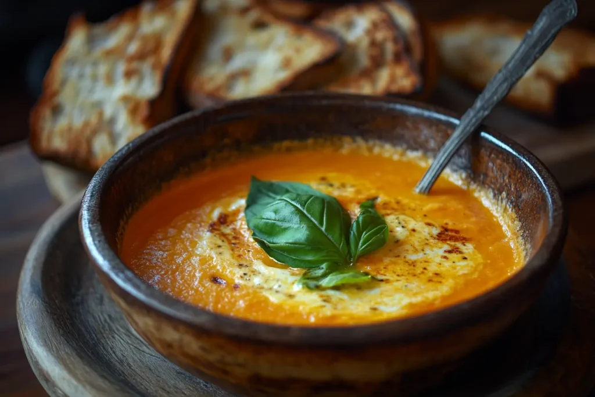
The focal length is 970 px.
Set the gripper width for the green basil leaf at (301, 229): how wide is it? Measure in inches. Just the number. 1.0
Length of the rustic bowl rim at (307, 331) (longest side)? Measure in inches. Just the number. 5.6
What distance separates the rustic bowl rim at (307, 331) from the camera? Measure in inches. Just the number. 10.7
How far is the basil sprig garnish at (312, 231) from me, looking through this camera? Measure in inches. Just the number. 13.2
